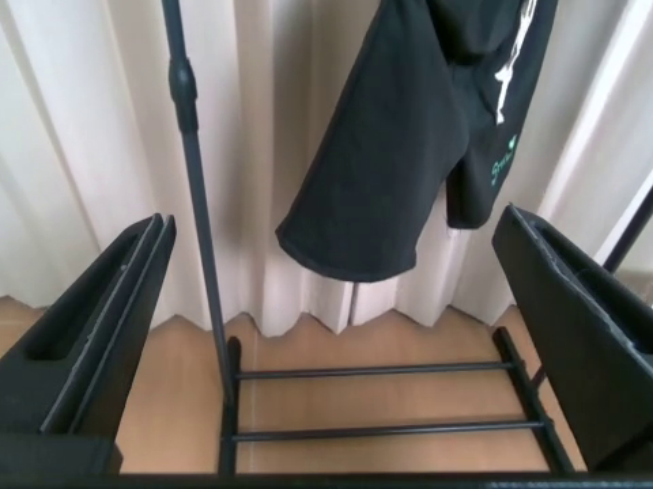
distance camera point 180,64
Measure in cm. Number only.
52.7

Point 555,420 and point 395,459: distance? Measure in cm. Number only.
42.5

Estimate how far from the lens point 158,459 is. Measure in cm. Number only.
99.5

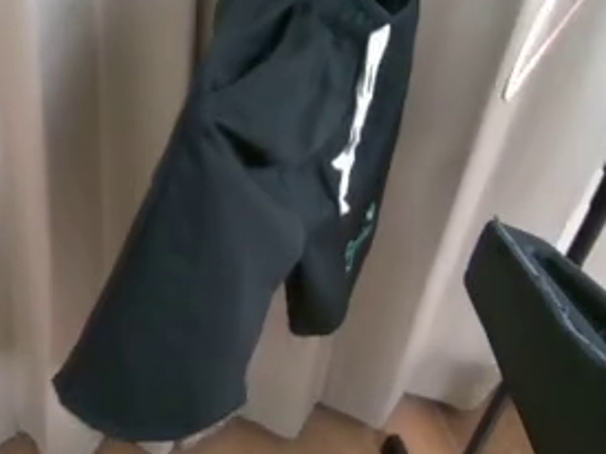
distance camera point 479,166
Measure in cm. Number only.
113.2

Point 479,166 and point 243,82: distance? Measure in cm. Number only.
69.5

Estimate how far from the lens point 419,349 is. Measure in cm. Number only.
145.1

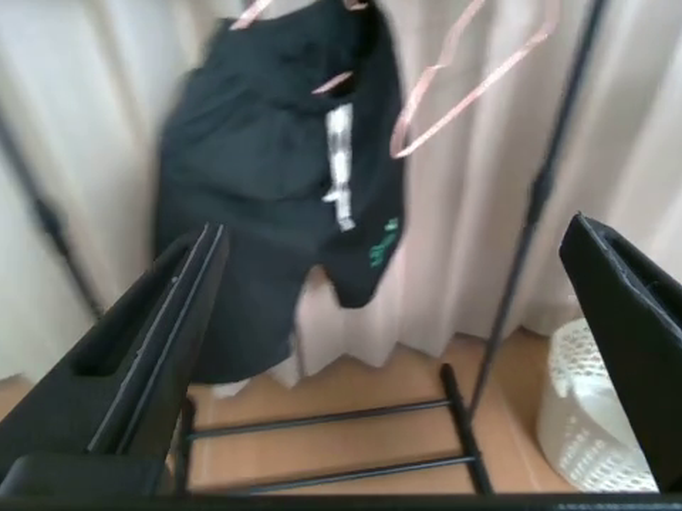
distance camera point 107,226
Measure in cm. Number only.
95.9

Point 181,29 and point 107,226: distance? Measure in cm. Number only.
43.0

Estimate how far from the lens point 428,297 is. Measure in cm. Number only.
128.1

